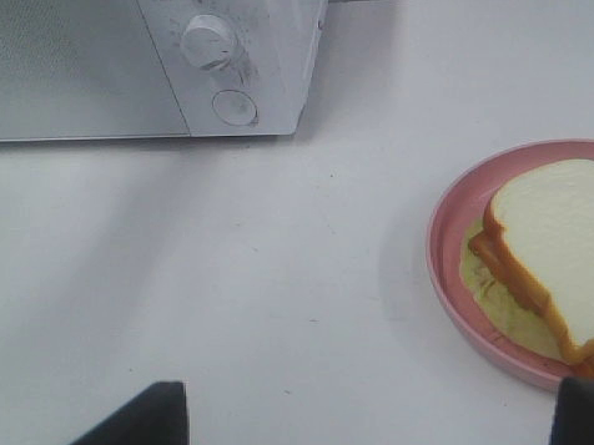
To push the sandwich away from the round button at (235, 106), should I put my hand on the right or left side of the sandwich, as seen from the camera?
left
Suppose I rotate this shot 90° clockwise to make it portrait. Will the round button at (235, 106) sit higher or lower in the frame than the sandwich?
higher
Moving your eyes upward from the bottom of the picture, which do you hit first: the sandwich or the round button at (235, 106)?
the sandwich
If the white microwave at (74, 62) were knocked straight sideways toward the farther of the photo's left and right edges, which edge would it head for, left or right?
right
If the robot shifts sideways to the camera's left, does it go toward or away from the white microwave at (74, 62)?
toward
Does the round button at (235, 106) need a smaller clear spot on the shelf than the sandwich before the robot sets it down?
yes
